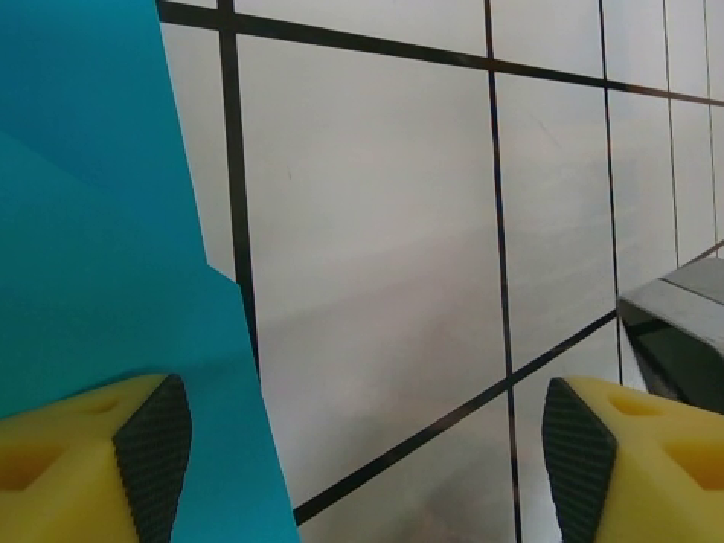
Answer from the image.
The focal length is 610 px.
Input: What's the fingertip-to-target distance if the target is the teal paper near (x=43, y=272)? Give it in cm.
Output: 5.2 cm
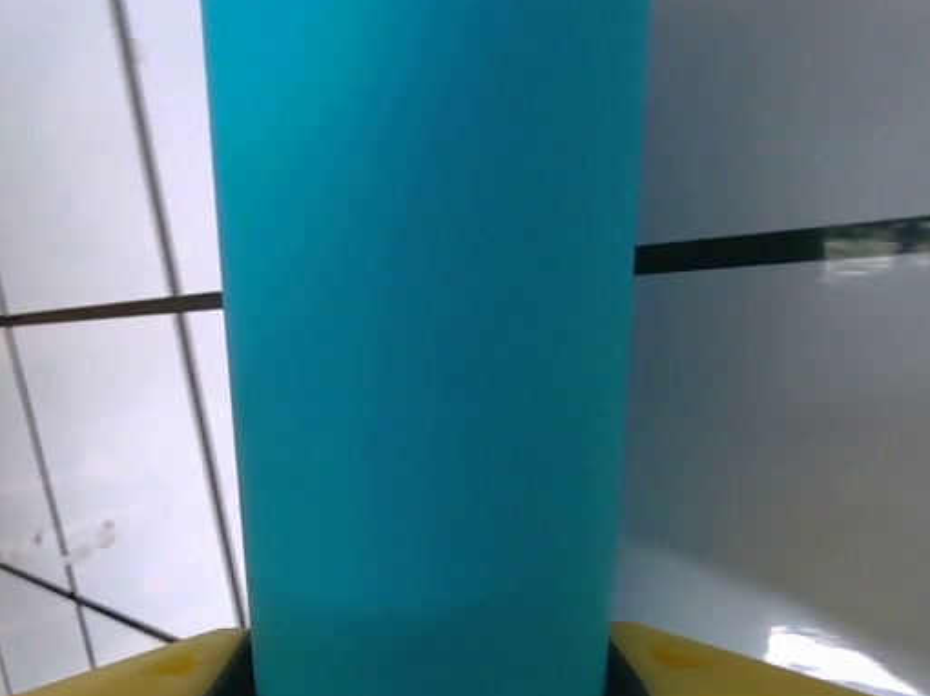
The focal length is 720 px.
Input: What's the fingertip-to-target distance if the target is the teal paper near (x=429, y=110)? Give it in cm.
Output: 6.7 cm
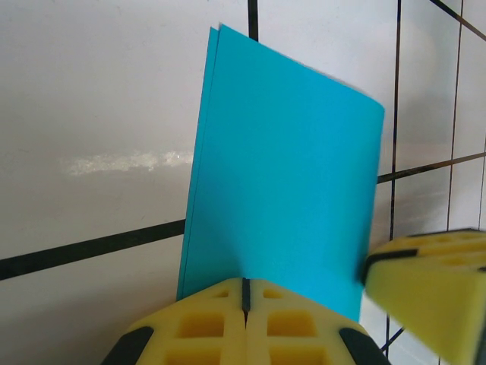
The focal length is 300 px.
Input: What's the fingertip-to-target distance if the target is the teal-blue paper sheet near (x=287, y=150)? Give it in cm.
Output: 4.9 cm
